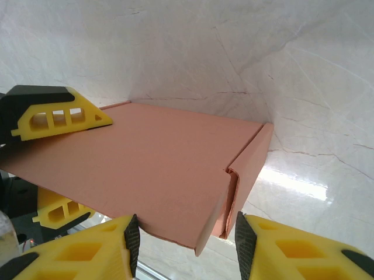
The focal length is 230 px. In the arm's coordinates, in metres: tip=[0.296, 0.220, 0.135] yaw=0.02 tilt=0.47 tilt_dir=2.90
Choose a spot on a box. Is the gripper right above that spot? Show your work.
Box: pixel (146, 168)
Where the gripper would land: (188, 227)
Error right in the picture ≈ -0.034 m
Error up in the picture ≈ 0.011 m
Picture right, in the arm's axes = (cos(yaw), sin(yaw)) = (cos(0.02), sin(0.02)) = (1.000, 0.020)
Picture up, in the arm's axes = (-sin(yaw), cos(yaw)) = (-0.020, 1.000)
Move = error right × picture right + error up × picture up = -0.034 × (1.000, 0.020) + 0.011 × (-0.020, 1.000) = (-0.034, 0.010) m
Goal = tip + move = (0.296, 0.220) + (-0.034, 0.010) = (0.262, 0.230) m
Distance to move = √((-0.034)² + 0.010²) = 0.035 m
Lined up (within 0.02 m)? 0.035 ≥ 0.02, so no
